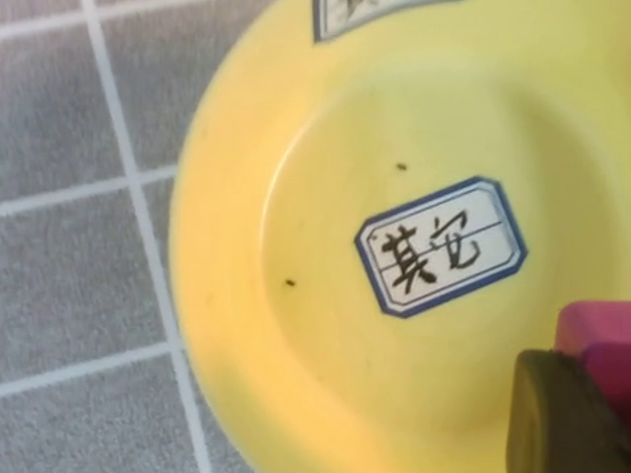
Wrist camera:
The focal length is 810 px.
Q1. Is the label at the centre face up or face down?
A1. Face up

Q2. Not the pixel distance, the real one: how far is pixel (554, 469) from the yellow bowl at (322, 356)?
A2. Roughly 10.1 centimeters

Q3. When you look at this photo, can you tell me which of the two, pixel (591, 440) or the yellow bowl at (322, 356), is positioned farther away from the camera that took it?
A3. The yellow bowl at (322, 356)

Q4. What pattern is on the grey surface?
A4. A grid of white lines

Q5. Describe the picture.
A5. A shallow yellow dish with a blue-bordered, handwritten label in it sits on a grey surface with white grid lines, with pink and dark gripper parts at the lower right.

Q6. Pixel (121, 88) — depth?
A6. Roughly 18.4 centimeters

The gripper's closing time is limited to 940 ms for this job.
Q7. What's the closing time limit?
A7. The closing time limit is 940 ms.

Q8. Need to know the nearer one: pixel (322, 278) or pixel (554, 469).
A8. Pixel (554, 469)

